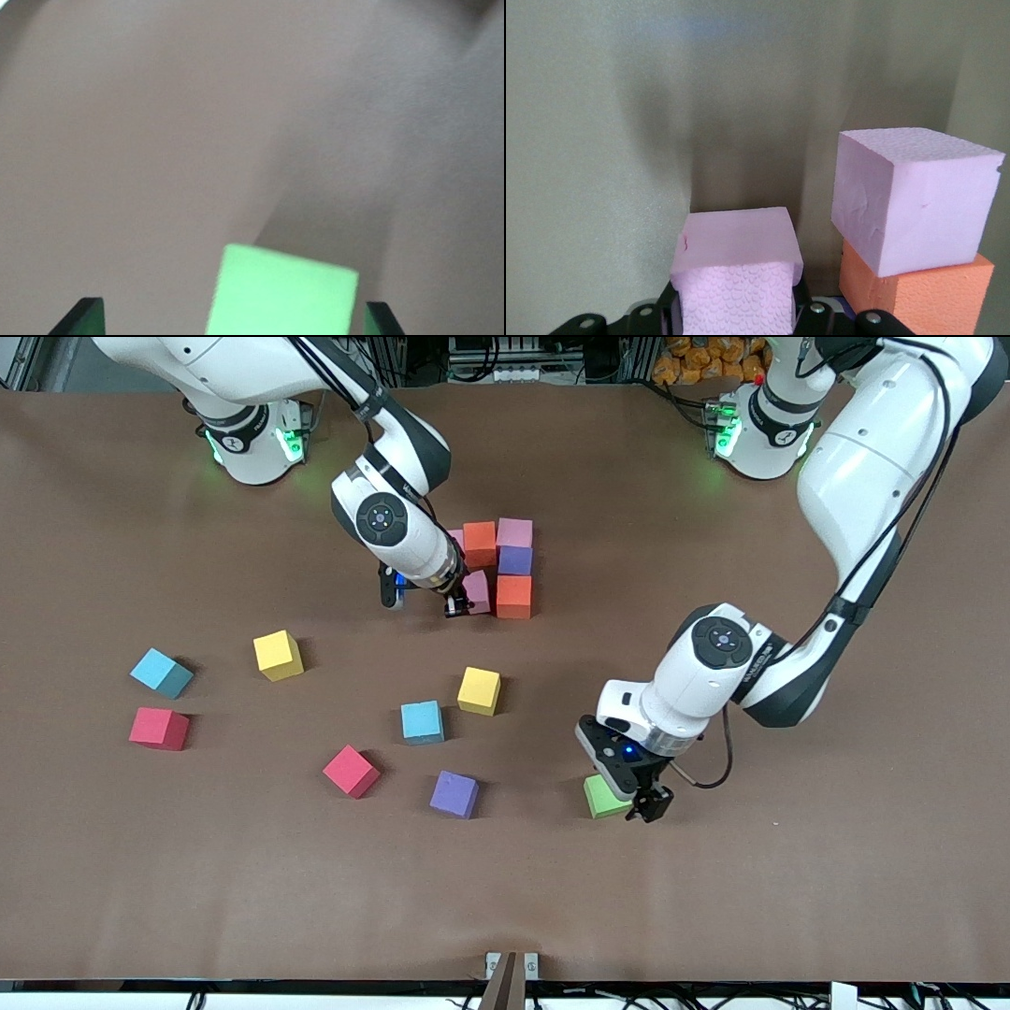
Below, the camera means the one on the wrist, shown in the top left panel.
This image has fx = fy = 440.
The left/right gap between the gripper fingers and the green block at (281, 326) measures 0.7 inches right.
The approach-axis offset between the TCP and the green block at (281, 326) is 0.9 inches.
